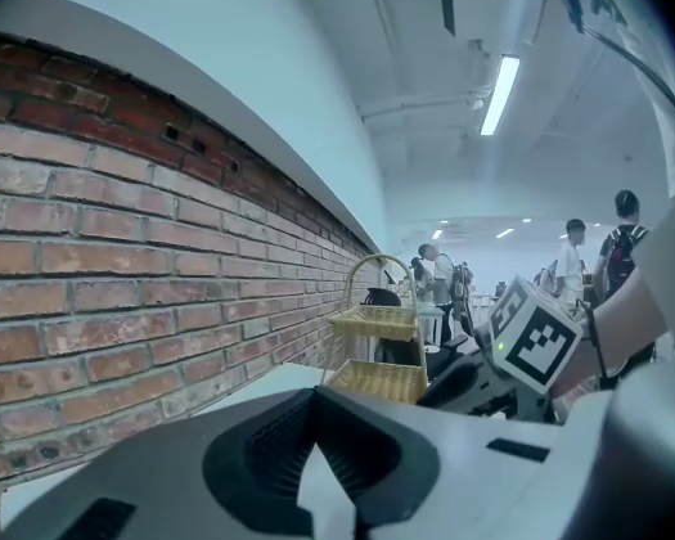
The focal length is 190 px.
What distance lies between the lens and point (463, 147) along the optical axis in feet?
8.47

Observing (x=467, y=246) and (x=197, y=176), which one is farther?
(x=467, y=246)

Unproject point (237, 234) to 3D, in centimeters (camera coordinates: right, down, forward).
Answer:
(-26.9, -10.1, 48.4)

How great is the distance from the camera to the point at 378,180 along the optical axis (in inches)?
105.68

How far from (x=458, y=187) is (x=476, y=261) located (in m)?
1.50

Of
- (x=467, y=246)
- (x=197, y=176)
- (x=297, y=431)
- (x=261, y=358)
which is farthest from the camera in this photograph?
(x=467, y=246)

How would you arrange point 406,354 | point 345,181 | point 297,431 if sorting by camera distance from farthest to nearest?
point 406,354 > point 345,181 > point 297,431

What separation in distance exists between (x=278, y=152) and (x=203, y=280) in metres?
0.43

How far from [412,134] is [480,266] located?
272.3 centimetres

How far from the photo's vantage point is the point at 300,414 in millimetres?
76

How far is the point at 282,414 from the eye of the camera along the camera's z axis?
0.07 meters

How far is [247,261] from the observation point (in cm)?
51.5

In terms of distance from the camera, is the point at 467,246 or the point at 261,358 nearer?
the point at 261,358

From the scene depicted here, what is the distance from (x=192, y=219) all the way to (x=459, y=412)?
0.55 meters

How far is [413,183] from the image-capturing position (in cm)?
323.6

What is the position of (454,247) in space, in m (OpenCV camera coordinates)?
(2.345, -0.483, 3.696)

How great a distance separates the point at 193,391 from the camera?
30.3 centimetres

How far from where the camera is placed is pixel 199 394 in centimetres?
31.7

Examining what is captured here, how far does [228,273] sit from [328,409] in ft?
1.51

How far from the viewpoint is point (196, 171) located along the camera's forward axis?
1.193ft

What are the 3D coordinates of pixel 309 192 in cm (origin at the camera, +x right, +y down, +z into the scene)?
(-11.6, -33.6, 81.0)

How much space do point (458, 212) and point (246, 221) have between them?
3.55m

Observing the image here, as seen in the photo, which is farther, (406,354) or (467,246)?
(467,246)
